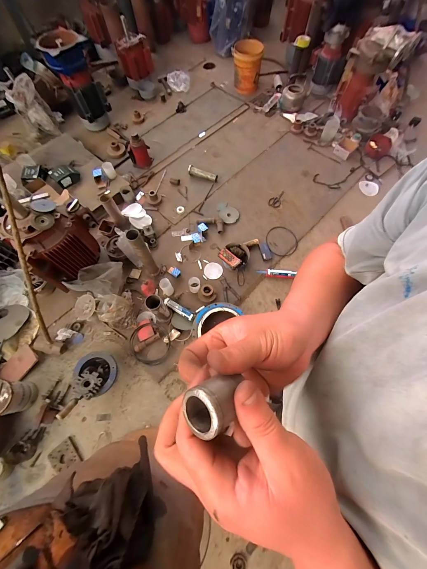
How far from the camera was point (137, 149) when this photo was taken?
2.222 metres

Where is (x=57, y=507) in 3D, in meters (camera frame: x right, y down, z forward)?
(-0.327, 0.468, 0.493)

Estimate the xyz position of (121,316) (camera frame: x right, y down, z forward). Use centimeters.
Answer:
(-59.1, 20.8, 150.7)

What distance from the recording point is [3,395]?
123.7 centimetres

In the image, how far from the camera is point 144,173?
231.3cm

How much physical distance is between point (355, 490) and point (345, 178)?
253.8cm

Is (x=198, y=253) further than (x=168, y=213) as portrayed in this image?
No

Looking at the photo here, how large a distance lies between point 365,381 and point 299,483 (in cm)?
13.1

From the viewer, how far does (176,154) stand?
2.404 meters

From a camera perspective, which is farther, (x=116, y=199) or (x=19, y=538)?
(x=116, y=199)

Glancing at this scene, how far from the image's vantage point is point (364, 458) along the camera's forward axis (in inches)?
8.59

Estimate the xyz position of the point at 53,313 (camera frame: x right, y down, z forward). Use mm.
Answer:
(-1123, 207, 1646)

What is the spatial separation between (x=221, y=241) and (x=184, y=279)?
1.559ft

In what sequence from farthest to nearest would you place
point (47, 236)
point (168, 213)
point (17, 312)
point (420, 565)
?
point (168, 213)
point (17, 312)
point (47, 236)
point (420, 565)

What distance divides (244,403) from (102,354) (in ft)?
4.980

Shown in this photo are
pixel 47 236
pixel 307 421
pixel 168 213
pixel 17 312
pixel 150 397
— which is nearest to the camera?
pixel 307 421

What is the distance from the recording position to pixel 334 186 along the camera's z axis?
218.3 cm

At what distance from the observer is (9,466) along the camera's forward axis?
1230 millimetres

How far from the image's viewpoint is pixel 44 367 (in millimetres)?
1507

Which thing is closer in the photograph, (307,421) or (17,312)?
(307,421)

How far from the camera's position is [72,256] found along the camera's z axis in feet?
4.579

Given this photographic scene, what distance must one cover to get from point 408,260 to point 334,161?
265.8cm

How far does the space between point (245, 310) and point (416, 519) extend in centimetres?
145.7
